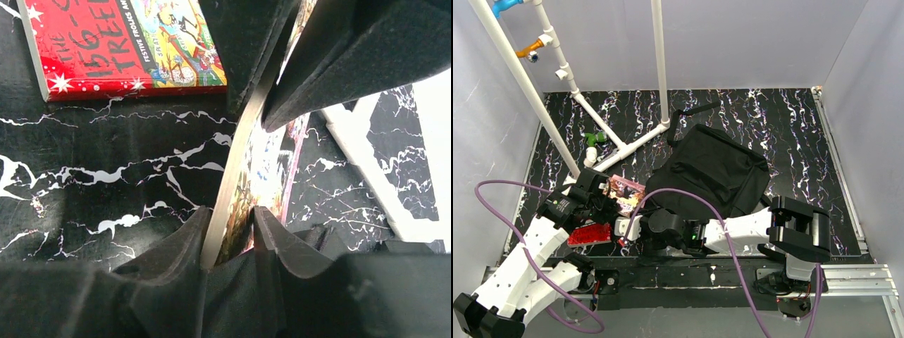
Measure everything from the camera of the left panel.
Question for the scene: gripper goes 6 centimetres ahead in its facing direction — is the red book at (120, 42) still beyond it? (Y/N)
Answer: Y
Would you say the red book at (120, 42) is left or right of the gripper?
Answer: left
